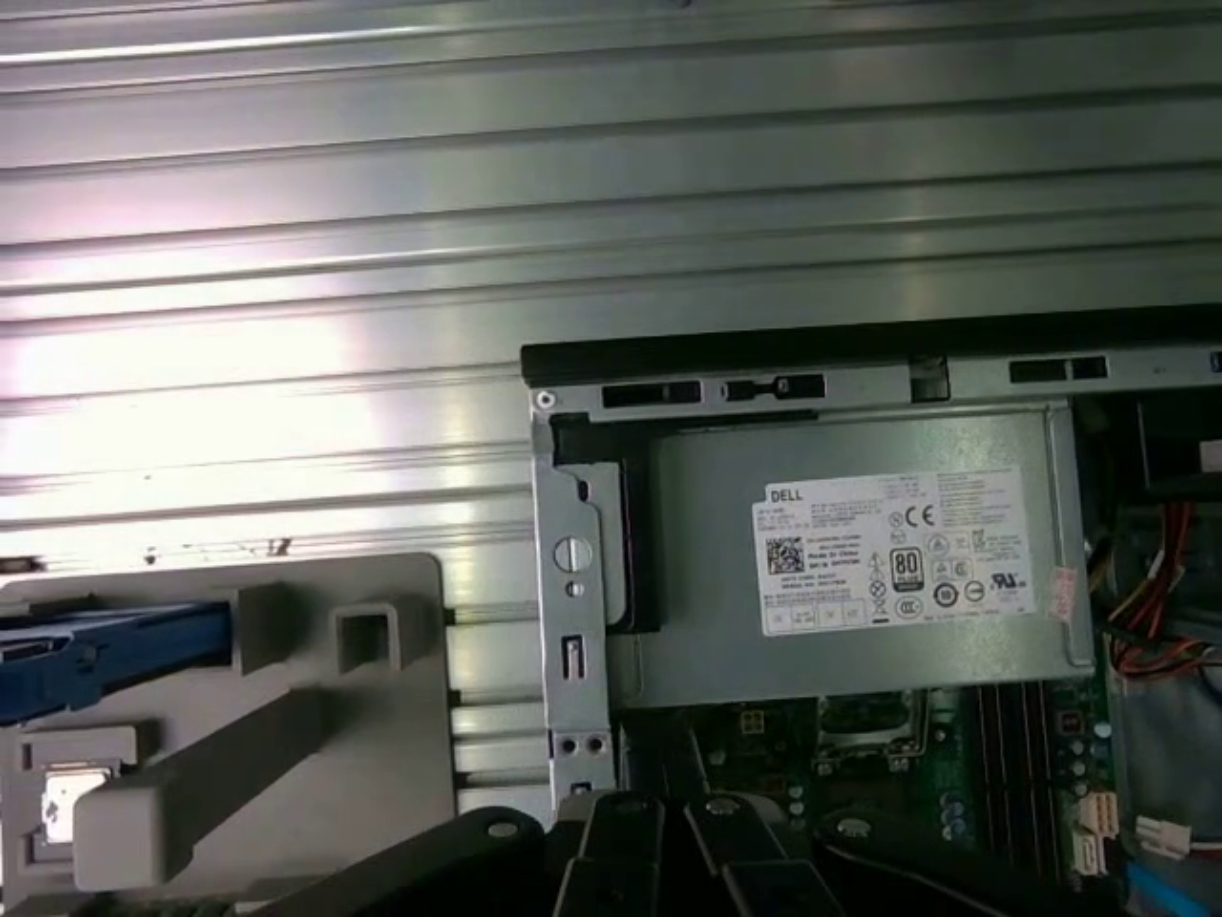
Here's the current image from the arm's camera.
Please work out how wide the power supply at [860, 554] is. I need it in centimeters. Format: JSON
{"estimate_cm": 8.0}

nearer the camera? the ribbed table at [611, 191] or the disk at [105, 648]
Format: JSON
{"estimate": "disk"}

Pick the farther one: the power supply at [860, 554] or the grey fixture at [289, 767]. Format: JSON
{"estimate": "grey fixture"}

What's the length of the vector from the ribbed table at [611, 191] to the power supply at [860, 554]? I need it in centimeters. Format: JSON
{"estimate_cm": 24.5}

